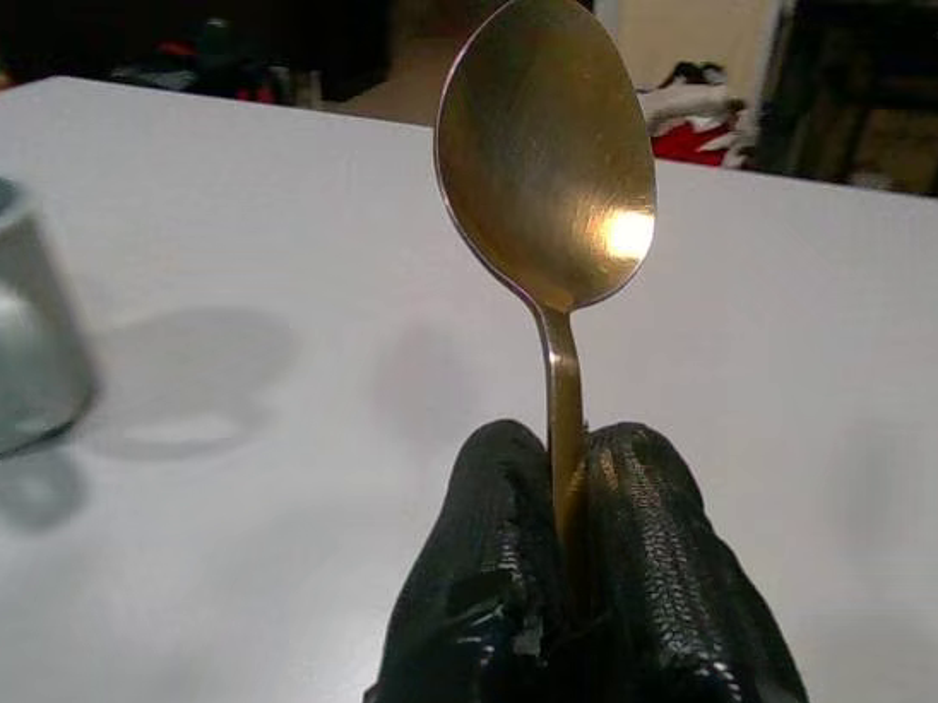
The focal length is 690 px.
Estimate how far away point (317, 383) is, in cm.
29.3
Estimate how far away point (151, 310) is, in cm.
32.9
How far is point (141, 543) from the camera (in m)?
0.23
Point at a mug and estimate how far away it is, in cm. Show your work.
Position in the image: (26, 375)
Edge pixels: (27, 195), (27, 443)
Apparent size = 443 - 195 = 248 px
Physical size ≈ 8.8 cm
Distance from the camera = focal length · physical size / apparent size = 690 · 8.8 / 248 = 24.5 cm
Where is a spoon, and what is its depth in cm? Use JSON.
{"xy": [545, 154], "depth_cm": 12.2}
